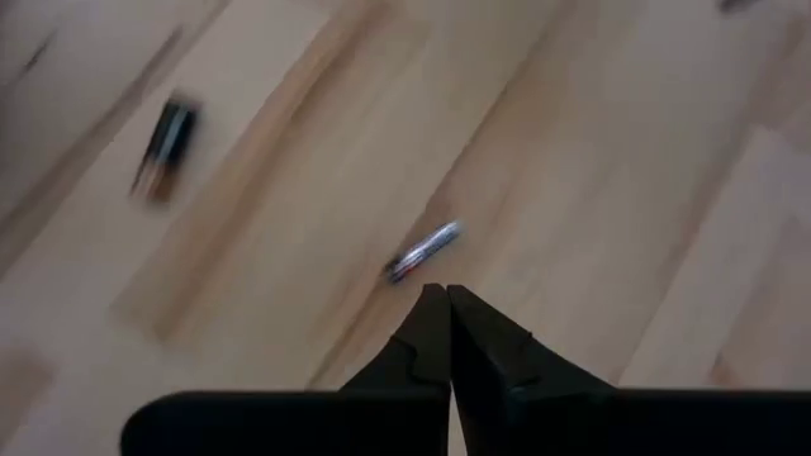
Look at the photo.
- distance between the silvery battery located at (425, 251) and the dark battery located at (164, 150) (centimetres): 12.6
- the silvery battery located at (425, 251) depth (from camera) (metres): 0.205
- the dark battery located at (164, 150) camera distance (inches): 6.9
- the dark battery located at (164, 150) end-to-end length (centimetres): 4.6
